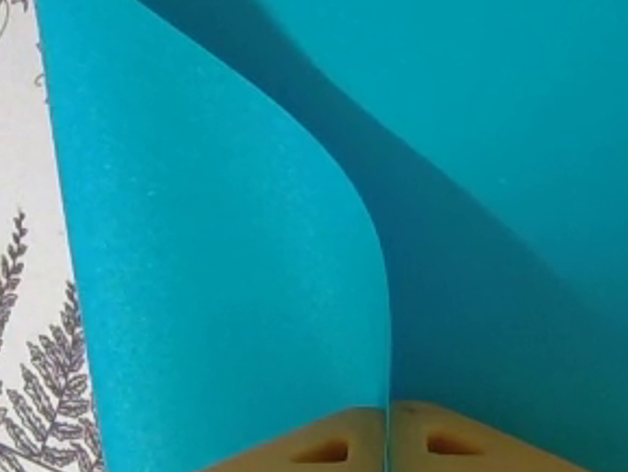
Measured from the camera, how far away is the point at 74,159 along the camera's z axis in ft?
0.36

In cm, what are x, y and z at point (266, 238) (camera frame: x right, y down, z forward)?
(-0.5, 0.0, 9.9)

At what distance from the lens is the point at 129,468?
0.382 ft

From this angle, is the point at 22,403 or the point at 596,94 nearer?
the point at 596,94

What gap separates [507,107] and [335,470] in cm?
3.8

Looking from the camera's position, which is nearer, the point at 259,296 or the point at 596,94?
the point at 596,94

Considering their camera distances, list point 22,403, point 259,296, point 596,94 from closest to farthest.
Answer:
point 596,94 < point 259,296 < point 22,403

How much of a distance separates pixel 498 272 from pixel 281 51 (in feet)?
0.11

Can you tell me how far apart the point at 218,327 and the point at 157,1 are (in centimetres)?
4.0

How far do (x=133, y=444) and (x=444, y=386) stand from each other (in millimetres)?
44

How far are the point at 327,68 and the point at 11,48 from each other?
0.169ft

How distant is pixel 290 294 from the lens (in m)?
0.10

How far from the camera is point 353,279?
95 millimetres

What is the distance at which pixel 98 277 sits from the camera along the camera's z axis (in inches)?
4.41

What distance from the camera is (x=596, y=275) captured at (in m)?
0.08

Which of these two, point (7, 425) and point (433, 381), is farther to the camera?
point (7, 425)

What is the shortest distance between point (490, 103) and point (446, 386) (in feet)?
0.10

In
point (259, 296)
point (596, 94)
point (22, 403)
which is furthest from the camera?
point (22, 403)

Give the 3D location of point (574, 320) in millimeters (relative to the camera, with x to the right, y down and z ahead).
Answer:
(26, 8, 85)

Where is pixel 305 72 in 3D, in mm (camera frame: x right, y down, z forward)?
(-1, -18, 95)

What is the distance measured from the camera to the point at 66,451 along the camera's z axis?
0.13 m

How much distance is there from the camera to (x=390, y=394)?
0.10 metres

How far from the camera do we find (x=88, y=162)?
0.360 feet
